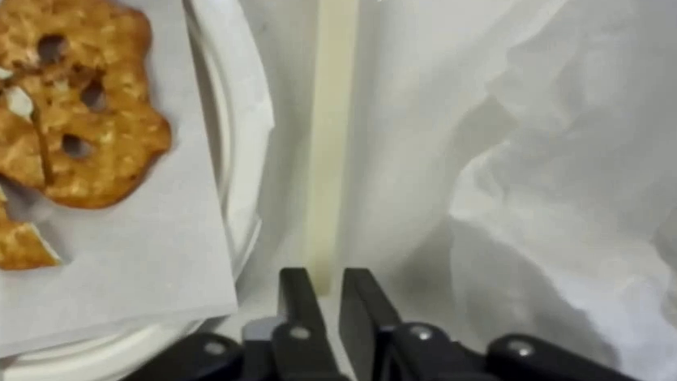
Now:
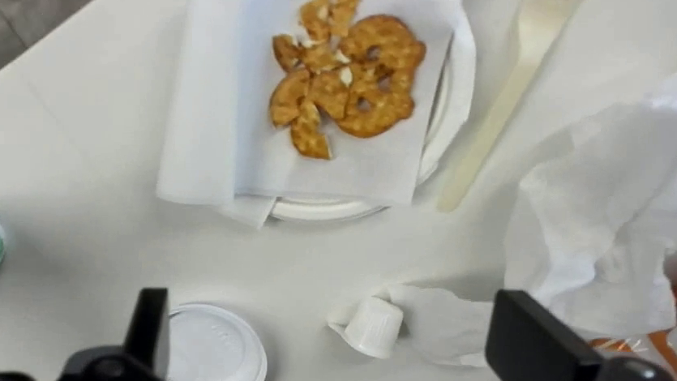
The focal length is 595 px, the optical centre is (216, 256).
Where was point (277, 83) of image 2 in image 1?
out of view
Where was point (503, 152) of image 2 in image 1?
[372, 172]
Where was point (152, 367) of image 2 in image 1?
on the gripper
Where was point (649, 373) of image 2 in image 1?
on the gripper
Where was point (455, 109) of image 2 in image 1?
[247, 113]
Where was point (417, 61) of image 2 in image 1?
[140, 44]
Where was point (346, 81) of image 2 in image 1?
[23, 112]
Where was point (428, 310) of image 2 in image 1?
out of view
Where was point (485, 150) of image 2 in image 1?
[338, 175]
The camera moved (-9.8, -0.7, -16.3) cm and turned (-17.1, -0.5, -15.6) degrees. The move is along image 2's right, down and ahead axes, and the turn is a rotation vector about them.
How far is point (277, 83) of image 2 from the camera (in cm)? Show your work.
In image 1: out of view, so can't triangulate
Depth ≈ 31.1 cm
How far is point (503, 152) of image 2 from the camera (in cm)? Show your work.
In image 1: (372, 172)
Lens distortion: small
With the camera's turn undone = (372, 172) rotated by (17.1, 0.5, 15.6) degrees = (434, 31)
Shift in y = 31 − 152 = -121 px
Pixels from centre = 31 − 256 = -225 px
Depth = (focal length × move down − pixels from centre × move ahead) / shift = (595 × (-0.7) − (-225) × (-16.3)) / (-121) = (-416.5 − 3667.5) / (-121) = -4084 / (-121) = 33.8 cm
